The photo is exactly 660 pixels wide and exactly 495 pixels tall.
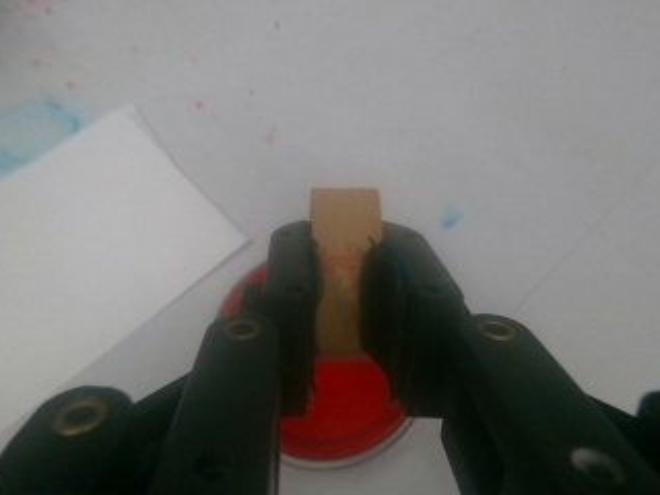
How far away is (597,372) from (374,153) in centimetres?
13.2

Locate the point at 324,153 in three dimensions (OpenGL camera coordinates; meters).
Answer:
(-0.003, 0.046, -0.220)

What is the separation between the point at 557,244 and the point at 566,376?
157 mm

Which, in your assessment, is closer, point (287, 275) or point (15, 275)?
point (287, 275)

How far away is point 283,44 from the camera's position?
0.256 metres

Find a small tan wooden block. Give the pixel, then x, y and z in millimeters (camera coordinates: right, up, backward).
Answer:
(345,207), at (4, 10, -110)

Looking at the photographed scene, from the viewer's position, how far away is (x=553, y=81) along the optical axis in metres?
0.254

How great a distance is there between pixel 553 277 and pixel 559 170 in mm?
60

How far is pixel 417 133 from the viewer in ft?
0.753

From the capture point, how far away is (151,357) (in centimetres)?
16.8

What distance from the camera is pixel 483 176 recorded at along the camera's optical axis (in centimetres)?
22.0

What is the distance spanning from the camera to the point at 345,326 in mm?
96

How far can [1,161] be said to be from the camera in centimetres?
20.5

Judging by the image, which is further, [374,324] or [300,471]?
[300,471]

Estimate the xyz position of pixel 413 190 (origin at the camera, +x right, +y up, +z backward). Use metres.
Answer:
(0.039, 0.027, -0.213)

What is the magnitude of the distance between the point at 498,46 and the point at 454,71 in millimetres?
36

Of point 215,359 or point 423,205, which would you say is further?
point 423,205

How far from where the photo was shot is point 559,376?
0.063 metres
